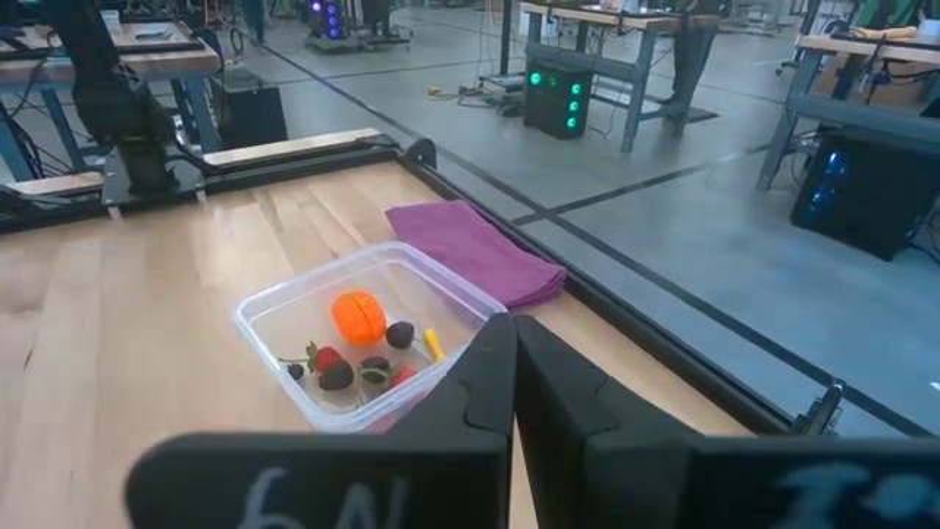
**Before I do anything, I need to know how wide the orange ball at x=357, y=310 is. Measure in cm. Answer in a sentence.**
The width of the orange ball at x=357, y=310 is 4 cm.

